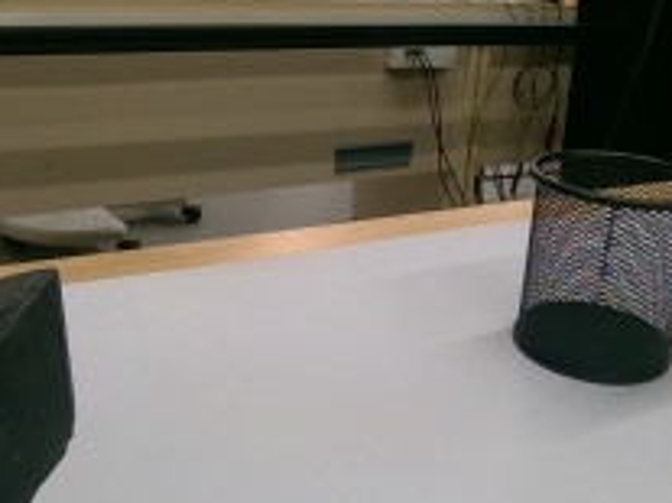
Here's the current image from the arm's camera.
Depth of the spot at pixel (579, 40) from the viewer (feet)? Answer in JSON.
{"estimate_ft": 4.8}
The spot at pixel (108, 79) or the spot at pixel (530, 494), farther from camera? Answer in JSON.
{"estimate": "spot at pixel (108, 79)"}
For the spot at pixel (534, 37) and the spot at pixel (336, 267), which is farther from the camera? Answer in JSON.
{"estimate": "spot at pixel (534, 37)"}
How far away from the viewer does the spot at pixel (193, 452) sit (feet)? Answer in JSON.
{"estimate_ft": 1.0}
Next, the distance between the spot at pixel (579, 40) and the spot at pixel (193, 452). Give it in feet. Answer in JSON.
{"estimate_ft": 4.6}
